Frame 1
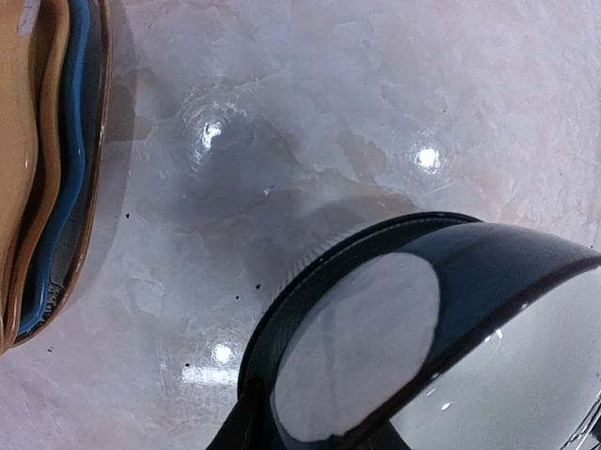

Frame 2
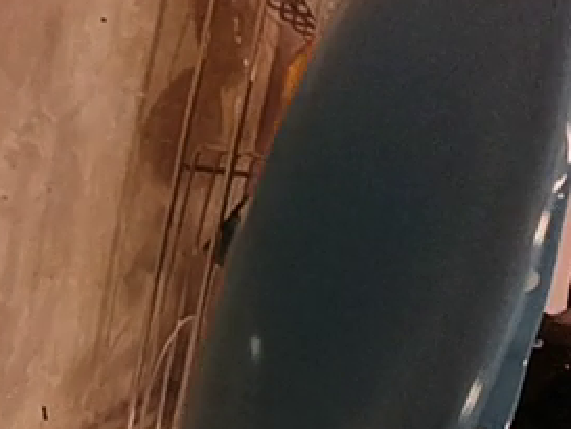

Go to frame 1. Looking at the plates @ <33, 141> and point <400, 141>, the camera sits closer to the plates @ <33, 141>.
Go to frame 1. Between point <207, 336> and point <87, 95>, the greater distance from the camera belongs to point <207, 336>.
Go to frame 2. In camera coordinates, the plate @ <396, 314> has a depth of 2.2 inches.
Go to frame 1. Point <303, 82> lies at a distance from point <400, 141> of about 2.0 inches.
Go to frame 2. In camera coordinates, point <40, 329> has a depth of 11.7 inches.
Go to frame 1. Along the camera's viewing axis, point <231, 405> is 6.1 inches out.
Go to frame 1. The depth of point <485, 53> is 5.6 inches.
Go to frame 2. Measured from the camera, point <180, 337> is 17.7 inches away.
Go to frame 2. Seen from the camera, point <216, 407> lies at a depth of 2.4 inches.
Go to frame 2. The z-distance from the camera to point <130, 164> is 13.6 inches.
